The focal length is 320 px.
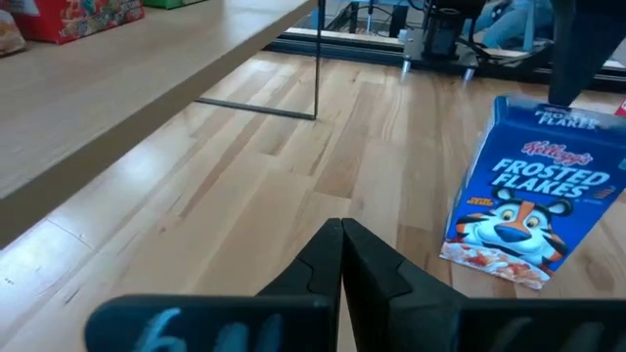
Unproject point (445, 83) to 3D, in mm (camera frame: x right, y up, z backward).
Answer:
(219, 160, -531)

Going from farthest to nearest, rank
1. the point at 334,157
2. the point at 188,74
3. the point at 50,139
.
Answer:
the point at 334,157 → the point at 188,74 → the point at 50,139

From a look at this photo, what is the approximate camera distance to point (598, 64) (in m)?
0.188

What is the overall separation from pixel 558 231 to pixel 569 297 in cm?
6.8

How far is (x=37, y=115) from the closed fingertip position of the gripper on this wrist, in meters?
0.118

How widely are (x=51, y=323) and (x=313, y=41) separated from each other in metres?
0.587

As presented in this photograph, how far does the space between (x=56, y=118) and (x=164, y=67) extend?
0.185 ft

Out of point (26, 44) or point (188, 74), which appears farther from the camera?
point (26, 44)

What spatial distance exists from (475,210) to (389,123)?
224mm

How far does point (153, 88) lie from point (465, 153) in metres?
0.337

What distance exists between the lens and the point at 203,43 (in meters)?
0.185

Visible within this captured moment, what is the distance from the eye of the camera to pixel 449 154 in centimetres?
36.3

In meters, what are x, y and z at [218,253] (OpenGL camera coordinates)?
(-0.076, -0.059, -0.247)

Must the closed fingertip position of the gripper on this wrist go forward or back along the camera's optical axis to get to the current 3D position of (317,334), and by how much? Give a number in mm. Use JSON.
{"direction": "back", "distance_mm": 74}

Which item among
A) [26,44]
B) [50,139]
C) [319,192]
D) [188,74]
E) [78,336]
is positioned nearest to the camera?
[50,139]

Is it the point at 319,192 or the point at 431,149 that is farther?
the point at 431,149

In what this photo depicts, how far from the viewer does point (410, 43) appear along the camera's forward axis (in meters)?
0.601

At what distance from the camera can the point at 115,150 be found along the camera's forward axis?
0.114 meters

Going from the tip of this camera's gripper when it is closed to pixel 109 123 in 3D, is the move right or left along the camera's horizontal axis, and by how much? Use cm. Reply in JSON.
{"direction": "left", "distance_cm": 8.3}

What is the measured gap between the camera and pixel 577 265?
249 millimetres

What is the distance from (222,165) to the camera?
1.098 ft

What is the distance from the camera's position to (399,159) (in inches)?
13.91

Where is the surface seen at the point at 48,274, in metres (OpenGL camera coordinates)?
(-0.194, -0.070, -0.228)

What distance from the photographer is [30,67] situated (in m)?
0.147

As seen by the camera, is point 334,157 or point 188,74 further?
point 334,157

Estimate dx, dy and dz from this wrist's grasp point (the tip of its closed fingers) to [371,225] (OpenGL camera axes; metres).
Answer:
(0.039, -0.022, -0.167)

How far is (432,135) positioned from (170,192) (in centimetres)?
30.9
